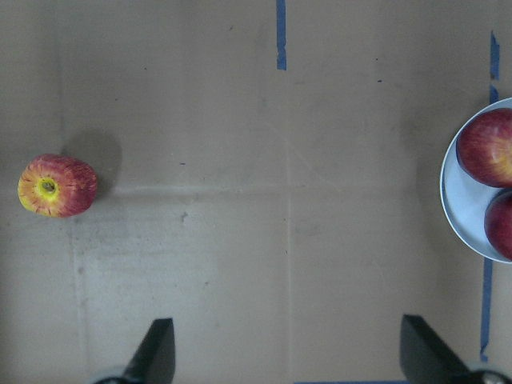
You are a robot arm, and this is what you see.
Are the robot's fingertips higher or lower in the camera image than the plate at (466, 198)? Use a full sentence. In the camera image, the robot's fingertips appear lower than the plate at (466, 198).
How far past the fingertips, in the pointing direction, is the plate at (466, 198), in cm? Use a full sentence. Along the tool axis, the plate at (466, 198) sits beyond the tool tip by 25.9 cm.
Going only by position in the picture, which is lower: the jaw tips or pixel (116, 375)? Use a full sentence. Pixel (116, 375) is lower in the picture.
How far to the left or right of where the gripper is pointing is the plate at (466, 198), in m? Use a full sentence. The left/right gap between the gripper fingers and the plate at (466, 198) measures 0.219 m right.
